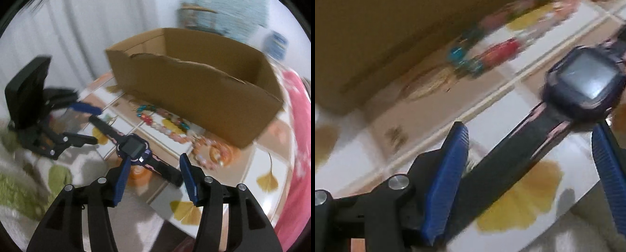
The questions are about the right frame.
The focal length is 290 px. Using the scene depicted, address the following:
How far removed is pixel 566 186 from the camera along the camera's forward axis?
0.14 m

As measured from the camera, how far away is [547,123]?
14.8cm

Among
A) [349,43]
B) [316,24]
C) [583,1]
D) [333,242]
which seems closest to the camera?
[333,242]

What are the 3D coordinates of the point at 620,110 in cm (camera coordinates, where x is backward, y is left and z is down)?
(-15.4, -8.7, -0.6)

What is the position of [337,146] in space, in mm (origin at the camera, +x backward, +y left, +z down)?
(-174, 87, 18)

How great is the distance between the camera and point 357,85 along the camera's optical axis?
176 millimetres

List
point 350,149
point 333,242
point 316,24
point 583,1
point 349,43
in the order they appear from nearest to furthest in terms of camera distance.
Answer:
1. point 333,242
2. point 316,24
3. point 349,43
4. point 350,149
5. point 583,1

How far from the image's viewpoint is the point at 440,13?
18.3 cm

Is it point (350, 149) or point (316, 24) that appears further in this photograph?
point (350, 149)

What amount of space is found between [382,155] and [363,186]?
0.02 m

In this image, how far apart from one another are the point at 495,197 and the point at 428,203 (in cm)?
6.6

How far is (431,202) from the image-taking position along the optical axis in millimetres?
83

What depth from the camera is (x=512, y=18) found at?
20.4 centimetres

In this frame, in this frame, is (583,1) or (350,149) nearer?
(350,149)

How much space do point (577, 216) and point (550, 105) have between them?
0.06 m

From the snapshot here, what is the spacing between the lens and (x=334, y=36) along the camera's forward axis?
14.1cm

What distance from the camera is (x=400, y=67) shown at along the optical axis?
0.624 ft

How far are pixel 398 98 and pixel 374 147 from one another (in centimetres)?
3.7

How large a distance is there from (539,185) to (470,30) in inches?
4.85

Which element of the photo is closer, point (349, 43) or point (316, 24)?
point (316, 24)

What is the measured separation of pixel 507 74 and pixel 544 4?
0.251 ft

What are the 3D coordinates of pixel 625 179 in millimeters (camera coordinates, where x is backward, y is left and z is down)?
(-74, -43, 17)

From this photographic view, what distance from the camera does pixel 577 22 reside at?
192mm
